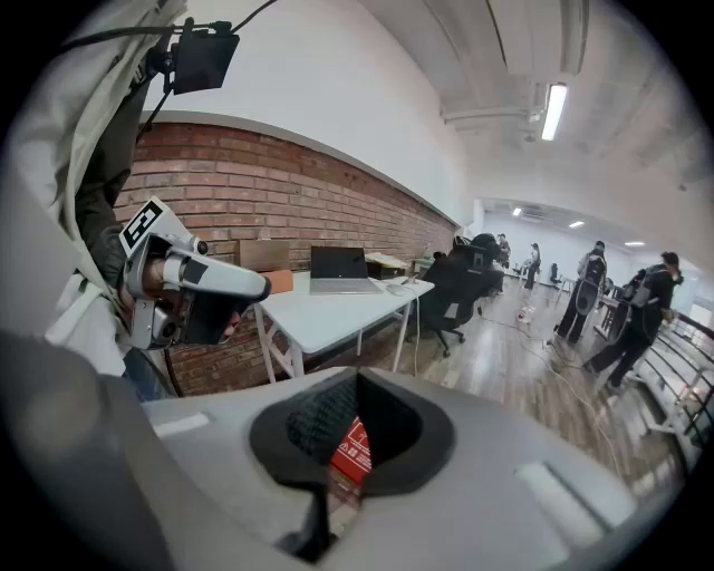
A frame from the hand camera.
Is the point at x=497, y=322 or is the point at x=382, y=146 the farther one from the camera?
The point at x=497, y=322
How far does the point at x=403, y=248 lie from the point of view of this shot? A rough figure will do.
6 ft
How far is the point at x=365, y=195 from me, looking through this camera? A rough figure will do.
4 ft
Is the point at x=379, y=243 more distant from the camera than 7 ft?
No
